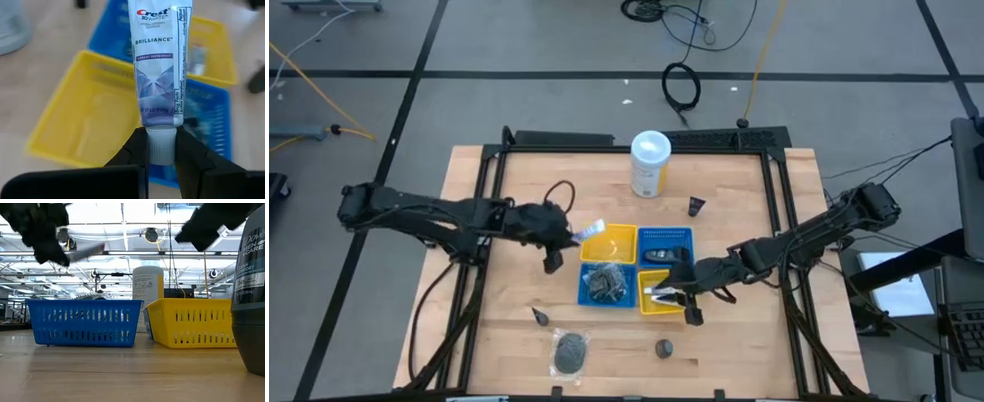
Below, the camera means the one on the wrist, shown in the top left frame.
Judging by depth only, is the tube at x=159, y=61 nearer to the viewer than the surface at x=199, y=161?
nope
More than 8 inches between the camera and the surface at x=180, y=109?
nope
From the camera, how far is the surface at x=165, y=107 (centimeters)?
9.2 centimeters from the camera.
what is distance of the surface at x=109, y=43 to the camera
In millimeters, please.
It's roughly 350 millimeters from the lens.
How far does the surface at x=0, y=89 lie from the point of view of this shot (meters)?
About 0.277 meters from the camera.
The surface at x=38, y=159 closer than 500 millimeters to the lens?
yep
